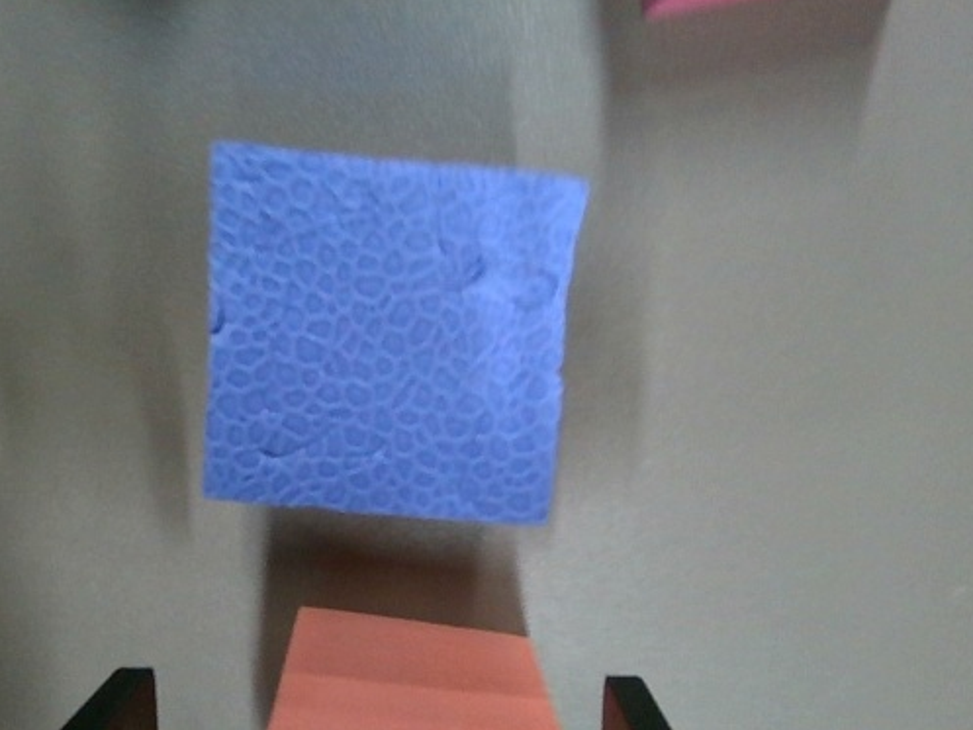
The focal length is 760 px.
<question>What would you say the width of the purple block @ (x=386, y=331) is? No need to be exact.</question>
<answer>About 2 in.</answer>
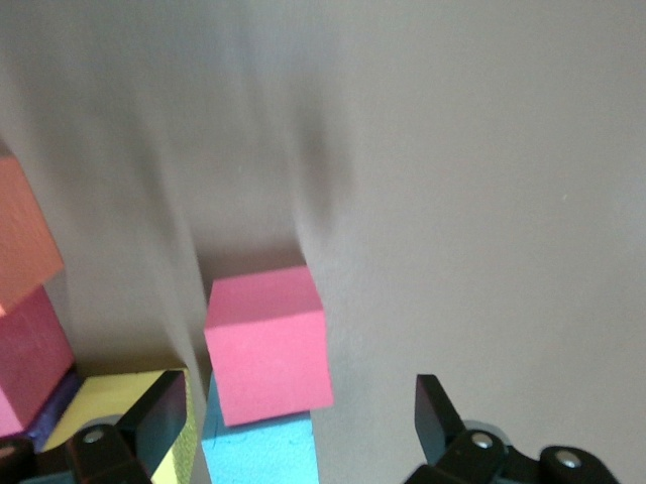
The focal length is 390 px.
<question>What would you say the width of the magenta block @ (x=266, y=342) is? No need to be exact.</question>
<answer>About 2 in.</answer>
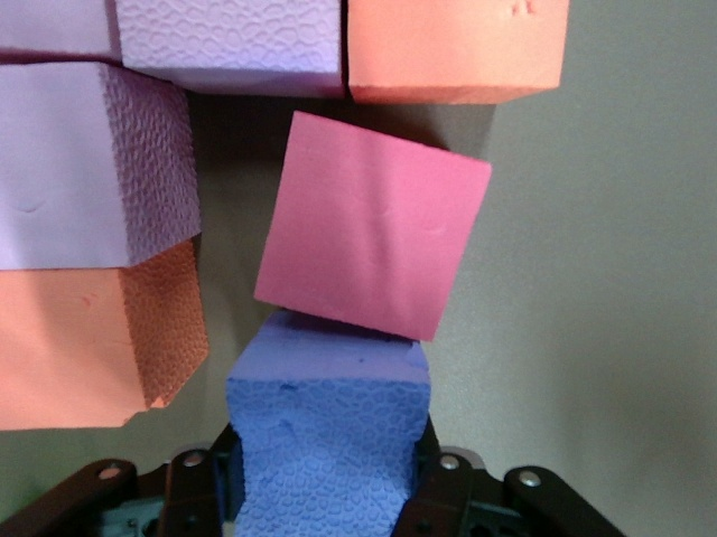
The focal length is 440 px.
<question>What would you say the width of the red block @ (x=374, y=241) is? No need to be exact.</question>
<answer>About 2 in.</answer>
